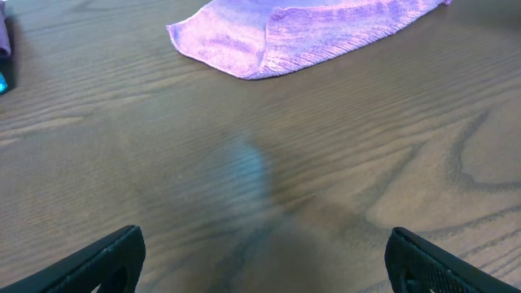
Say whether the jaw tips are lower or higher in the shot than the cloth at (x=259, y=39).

lower

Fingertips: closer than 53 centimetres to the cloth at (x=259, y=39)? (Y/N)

Y

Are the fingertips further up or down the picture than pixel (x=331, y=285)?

up

